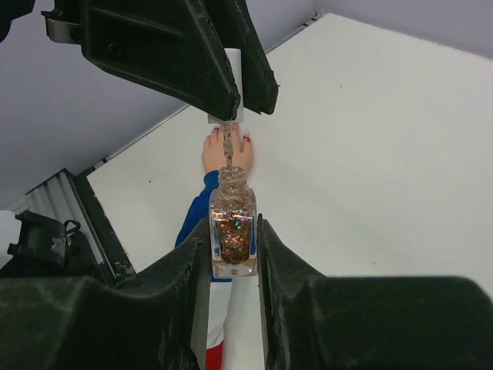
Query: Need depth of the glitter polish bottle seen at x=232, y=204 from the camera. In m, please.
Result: 0.125 m
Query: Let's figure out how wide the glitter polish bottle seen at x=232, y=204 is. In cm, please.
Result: 1.9 cm
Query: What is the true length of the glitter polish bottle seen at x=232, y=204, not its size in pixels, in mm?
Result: 46 mm
